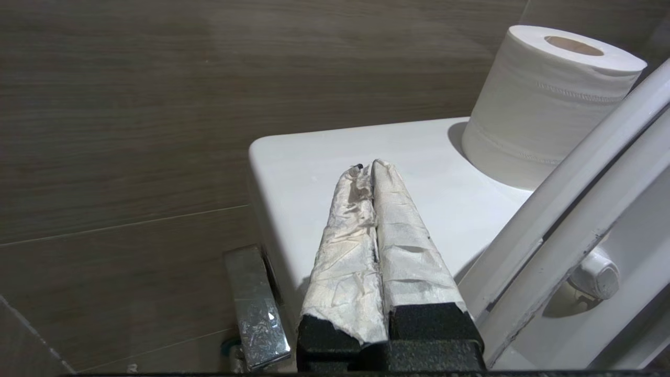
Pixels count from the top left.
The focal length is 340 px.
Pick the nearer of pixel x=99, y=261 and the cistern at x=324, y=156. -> That would be the cistern at x=324, y=156.
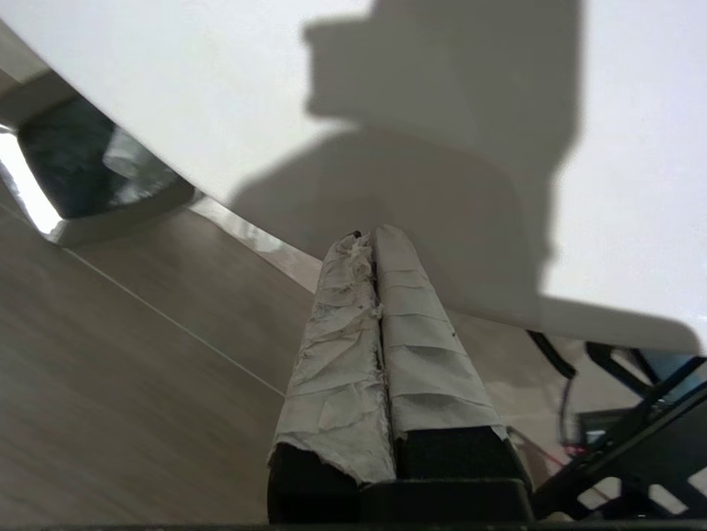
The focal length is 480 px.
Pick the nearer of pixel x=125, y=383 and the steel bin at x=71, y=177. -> That would be pixel x=125, y=383.
